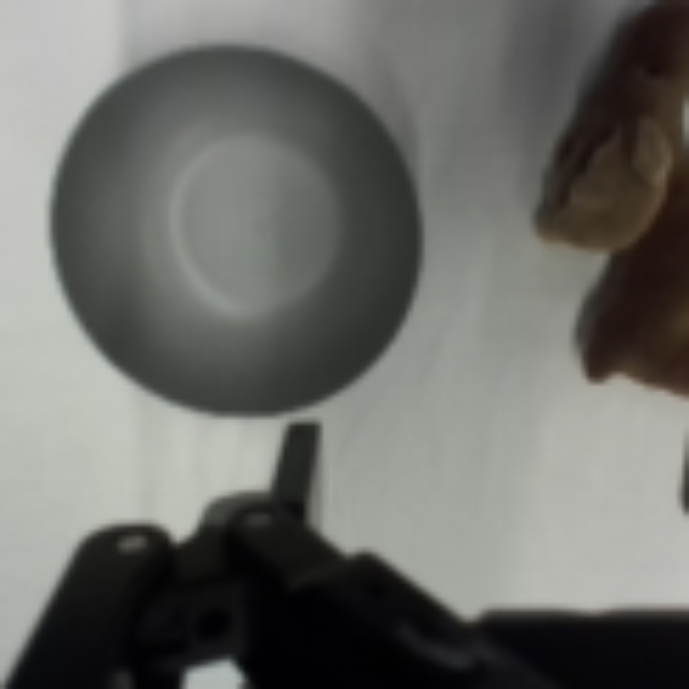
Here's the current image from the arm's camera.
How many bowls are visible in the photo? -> There is one bowl visible.
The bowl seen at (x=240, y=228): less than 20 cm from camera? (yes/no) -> no
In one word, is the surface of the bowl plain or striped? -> Plain
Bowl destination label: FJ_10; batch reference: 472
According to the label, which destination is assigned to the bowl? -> The destination assigned to the bowl is FJ_10.
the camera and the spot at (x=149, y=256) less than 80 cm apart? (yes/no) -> yes
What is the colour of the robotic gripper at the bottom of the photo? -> Black.
